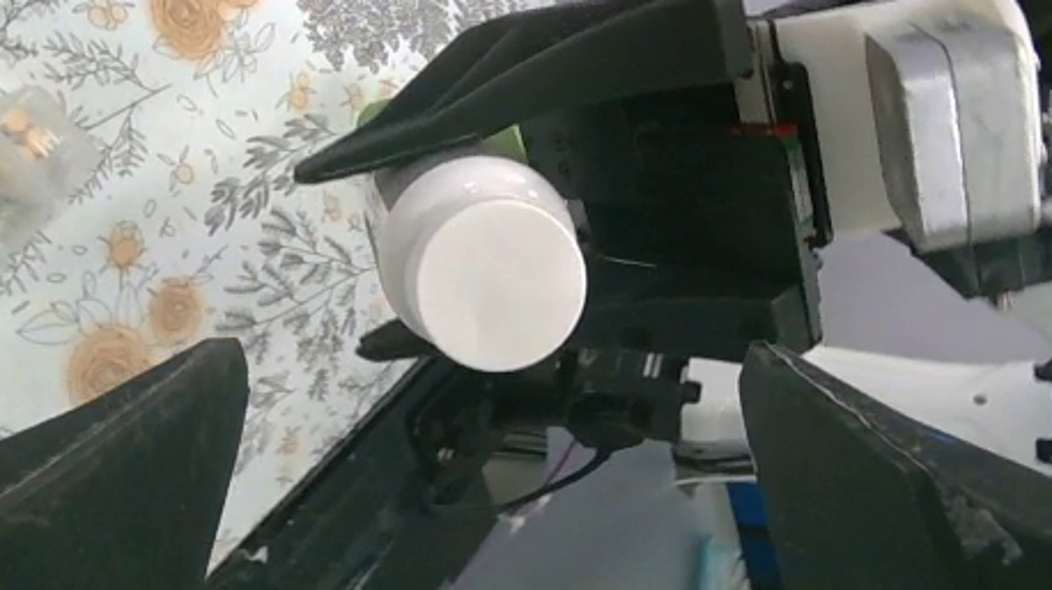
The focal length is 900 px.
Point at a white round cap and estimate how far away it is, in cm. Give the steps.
Pixel: (497, 267)
Edges: (415, 312), (583, 256)
Size in the image = sqrt((583 - 415)^2 + (312 - 256)^2) = 177 px
Real size ≈ 3.9 cm
Distance from the camera = focal length * real size / size in the image = 900 * 3.9 / 177 = 19.8 cm
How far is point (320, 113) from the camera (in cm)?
49.6
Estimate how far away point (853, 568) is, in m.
0.101
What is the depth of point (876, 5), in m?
0.208
